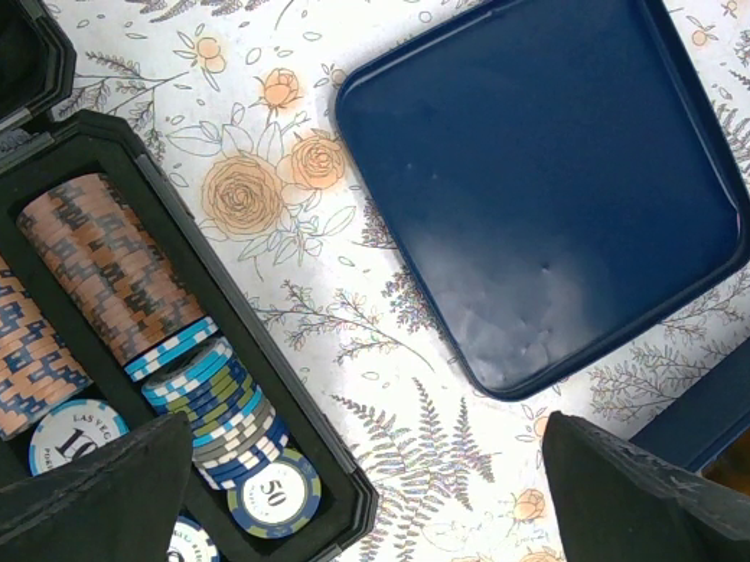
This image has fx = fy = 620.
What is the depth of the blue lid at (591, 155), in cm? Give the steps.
Real size ≈ 18.9 cm
Edge pixels: (402, 253), (706, 96)
Size in the image = √((706 - 402)² + (253 - 96)²) = 342 px
Distance = focal length × real size / size in the image = 620 × 18.9 / 342 = 34.3 cm
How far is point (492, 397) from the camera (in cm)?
32.9
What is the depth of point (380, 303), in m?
0.317
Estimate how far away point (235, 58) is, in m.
0.299
